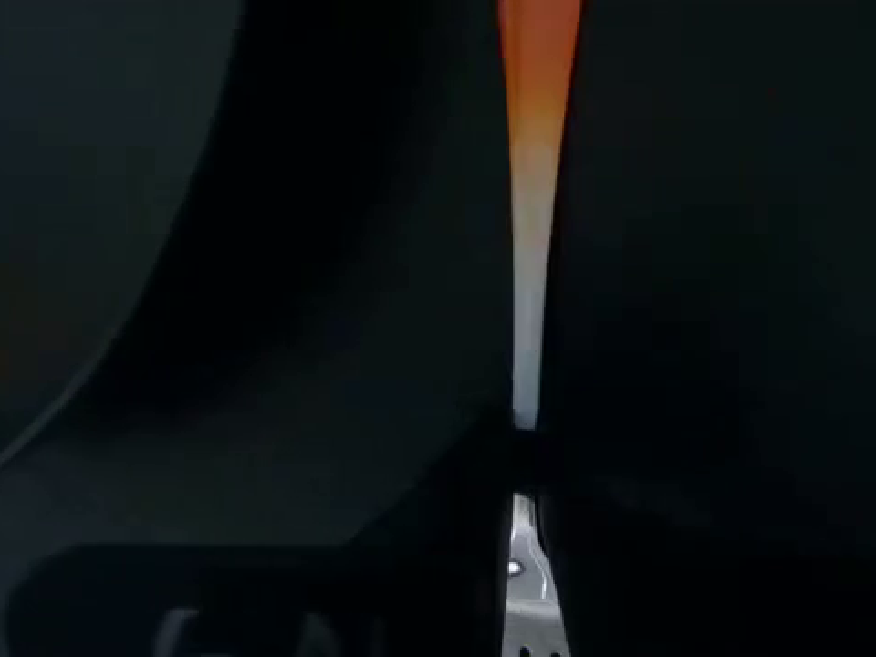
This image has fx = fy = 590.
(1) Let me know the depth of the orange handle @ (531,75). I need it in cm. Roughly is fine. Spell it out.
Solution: eleven centimetres
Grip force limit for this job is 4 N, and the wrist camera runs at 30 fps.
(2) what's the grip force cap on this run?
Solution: 4 N
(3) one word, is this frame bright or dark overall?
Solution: Dark
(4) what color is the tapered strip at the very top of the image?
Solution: Reddish orange
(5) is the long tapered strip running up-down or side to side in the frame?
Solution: It runs up and down the frame.
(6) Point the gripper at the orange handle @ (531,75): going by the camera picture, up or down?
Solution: up
